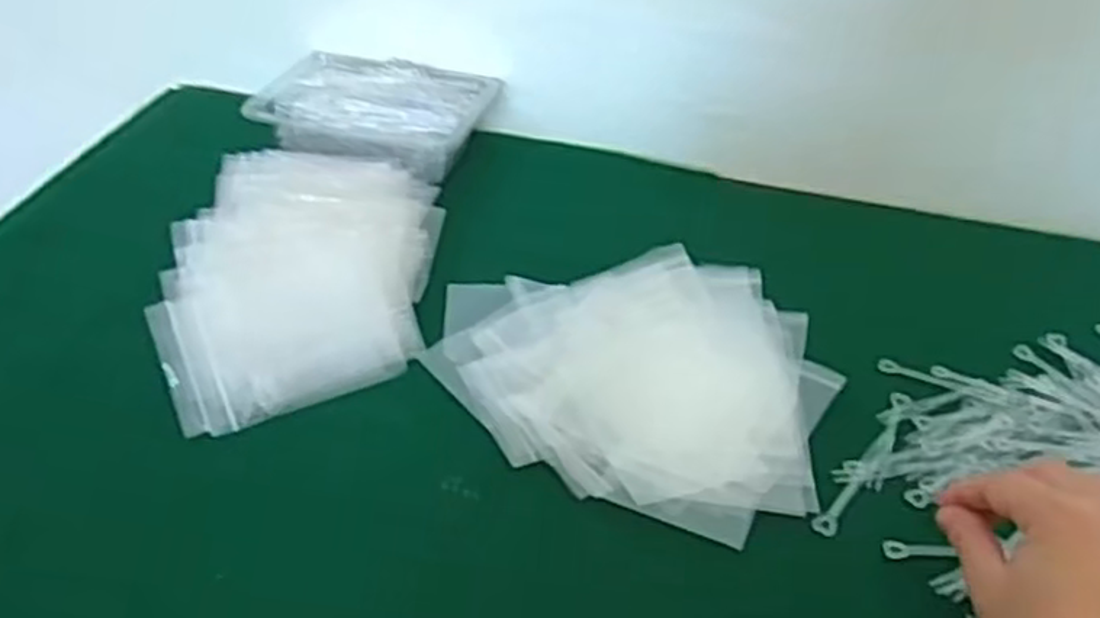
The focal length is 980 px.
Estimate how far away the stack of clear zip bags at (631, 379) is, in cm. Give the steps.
Endpoints: (417, 355), (815, 488)
Real size ≈ 26.1 cm
Size in the image = sqrt((815 - 417)^2 + (488 - 355)^2) = 420 px
Depth = focal length * real size / size in the image = 980 * 26.1 / 420 = 60.9 cm
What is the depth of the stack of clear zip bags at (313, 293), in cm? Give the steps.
Endpoints: (145, 315), (415, 315)
Real size ≈ 17.9 cm
Size in the image = 415 - 145 = 270 px
Depth = focal length * real size / size in the image = 980 * 17.9 / 270 = 65.0 cm
